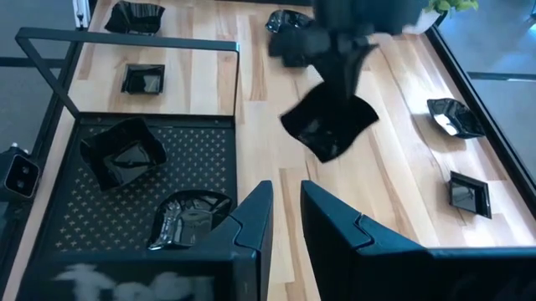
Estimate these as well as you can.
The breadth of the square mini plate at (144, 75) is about six centimetres.
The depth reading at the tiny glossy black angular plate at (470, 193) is forty-three centimetres.
